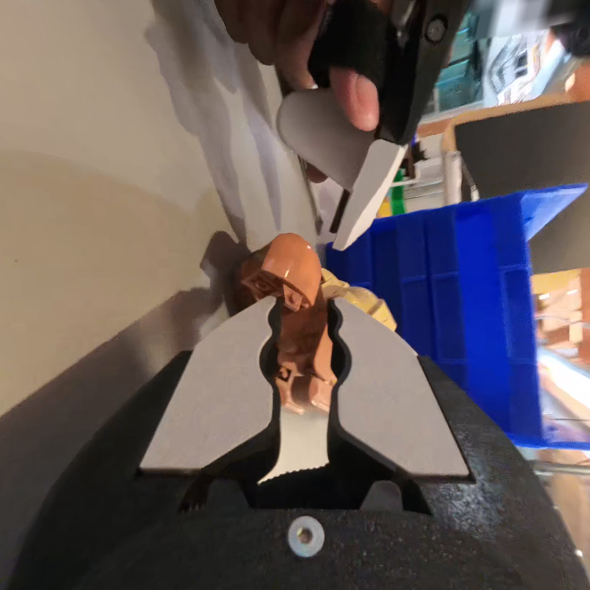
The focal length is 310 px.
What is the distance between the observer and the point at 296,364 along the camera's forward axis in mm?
155

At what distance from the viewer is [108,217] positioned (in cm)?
11.1

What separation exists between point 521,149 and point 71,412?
2.371ft

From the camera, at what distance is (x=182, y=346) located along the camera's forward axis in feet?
0.438

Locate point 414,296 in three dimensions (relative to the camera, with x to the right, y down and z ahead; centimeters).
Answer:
(10.9, 0.3, 27.5)

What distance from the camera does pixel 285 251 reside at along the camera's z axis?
14.5 cm

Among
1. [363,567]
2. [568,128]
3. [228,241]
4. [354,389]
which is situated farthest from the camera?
[568,128]

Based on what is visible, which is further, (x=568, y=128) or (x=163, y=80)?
(x=568, y=128)

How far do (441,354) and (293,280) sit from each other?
0.593ft

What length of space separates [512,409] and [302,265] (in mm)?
214

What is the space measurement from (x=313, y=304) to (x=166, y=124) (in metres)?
0.101

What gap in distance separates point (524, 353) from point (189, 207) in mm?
260

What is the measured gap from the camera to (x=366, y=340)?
0.099 meters

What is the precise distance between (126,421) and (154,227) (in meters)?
0.081

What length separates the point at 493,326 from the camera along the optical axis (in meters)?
0.247

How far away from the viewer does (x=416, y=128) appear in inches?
5.26

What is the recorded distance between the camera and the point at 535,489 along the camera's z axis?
0.056m

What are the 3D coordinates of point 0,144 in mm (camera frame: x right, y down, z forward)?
(-75, -38, 86)

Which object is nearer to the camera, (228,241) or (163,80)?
(163,80)

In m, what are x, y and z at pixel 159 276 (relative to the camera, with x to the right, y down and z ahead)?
(-0.054, -0.007, 0.127)

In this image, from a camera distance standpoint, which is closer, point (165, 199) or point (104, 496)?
point (104, 496)

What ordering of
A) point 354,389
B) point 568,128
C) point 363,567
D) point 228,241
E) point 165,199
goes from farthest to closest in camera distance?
point 568,128
point 228,241
point 165,199
point 354,389
point 363,567

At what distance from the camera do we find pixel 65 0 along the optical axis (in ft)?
0.356
